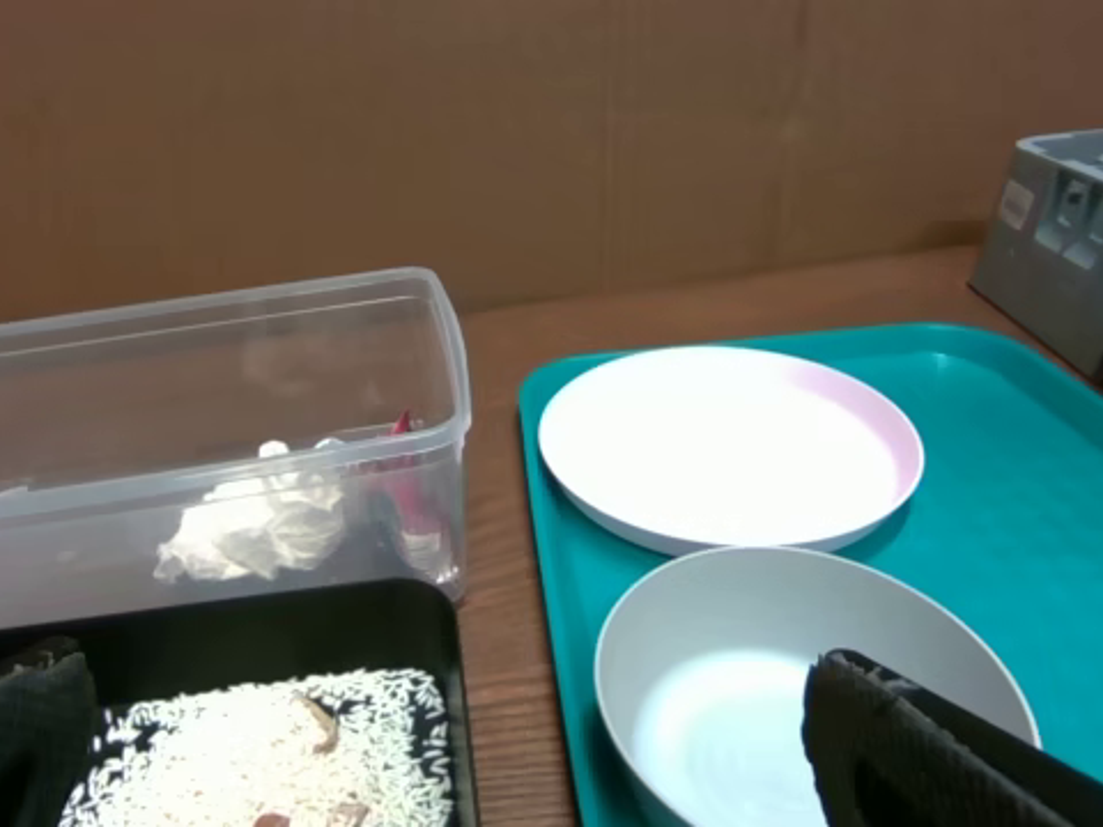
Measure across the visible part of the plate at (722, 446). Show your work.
True size ≈ 18.1 cm
Opposite edges: (543, 450), (922, 450)
Size in the image = 922 - 543 = 379 px
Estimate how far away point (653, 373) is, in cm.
45.2
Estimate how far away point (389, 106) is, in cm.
53.3
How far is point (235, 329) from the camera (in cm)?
42.2
